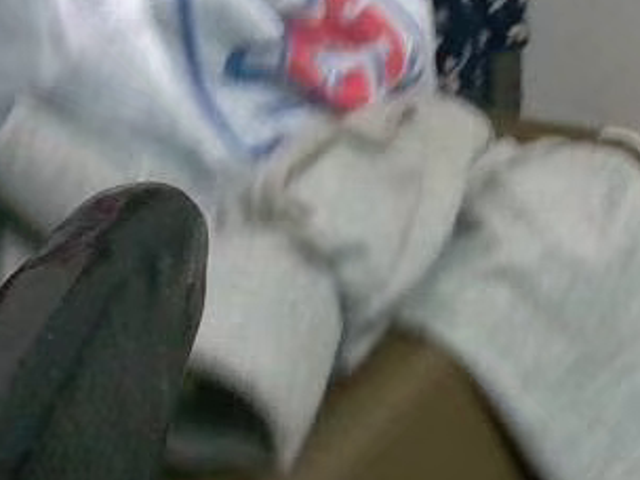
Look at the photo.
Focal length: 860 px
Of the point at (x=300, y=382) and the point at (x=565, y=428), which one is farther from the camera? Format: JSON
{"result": "point at (x=565, y=428)"}
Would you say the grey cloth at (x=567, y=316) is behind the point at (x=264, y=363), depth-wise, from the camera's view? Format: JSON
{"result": true}
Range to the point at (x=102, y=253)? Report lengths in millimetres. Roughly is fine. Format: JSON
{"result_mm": 81}
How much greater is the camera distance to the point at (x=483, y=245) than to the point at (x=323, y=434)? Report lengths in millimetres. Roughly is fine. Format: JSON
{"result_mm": 75}
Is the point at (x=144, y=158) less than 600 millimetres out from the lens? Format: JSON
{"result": true}
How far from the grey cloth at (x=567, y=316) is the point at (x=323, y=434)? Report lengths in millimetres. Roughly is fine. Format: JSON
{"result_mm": 129}
